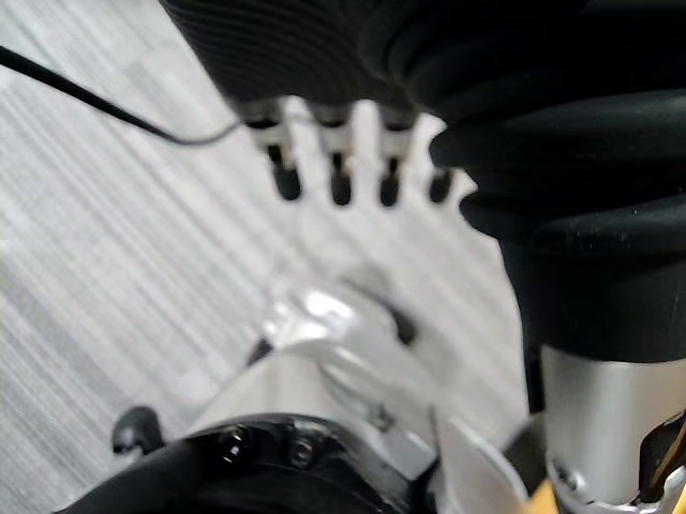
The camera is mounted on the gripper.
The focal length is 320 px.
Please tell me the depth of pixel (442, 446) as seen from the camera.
201 mm.
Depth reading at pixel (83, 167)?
About 530 mm from the camera.
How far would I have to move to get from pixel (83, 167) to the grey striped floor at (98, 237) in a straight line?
About 117 mm.
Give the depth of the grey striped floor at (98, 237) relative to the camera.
It's roughly 526 mm from the lens.
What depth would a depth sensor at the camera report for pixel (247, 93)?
About 93 mm from the camera.
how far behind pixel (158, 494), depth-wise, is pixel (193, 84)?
Pixel (193, 84) sits 469 mm further back.
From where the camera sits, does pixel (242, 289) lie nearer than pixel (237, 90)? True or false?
false
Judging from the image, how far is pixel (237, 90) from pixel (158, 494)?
Around 115 mm.
